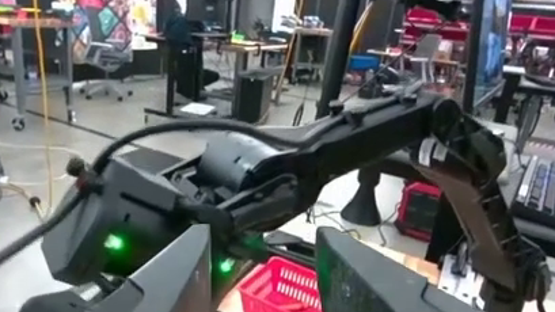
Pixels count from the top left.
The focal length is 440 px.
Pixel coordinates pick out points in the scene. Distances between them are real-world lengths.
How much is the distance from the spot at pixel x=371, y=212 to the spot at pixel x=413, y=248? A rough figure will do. ~36 centimeters
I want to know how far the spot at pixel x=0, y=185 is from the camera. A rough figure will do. ~272 centimeters
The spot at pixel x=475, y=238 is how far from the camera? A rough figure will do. ~58 centimeters
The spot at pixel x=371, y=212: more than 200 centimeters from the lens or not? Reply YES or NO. YES
